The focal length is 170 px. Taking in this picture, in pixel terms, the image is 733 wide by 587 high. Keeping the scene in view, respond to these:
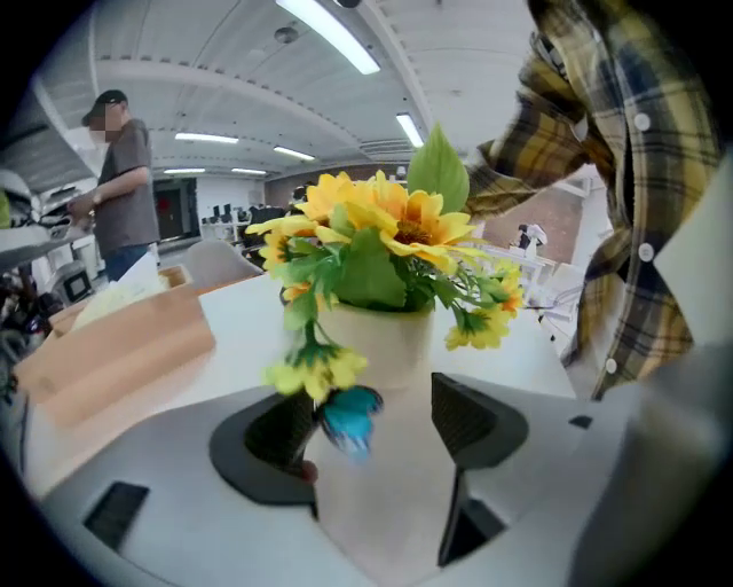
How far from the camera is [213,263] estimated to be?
0.706 meters
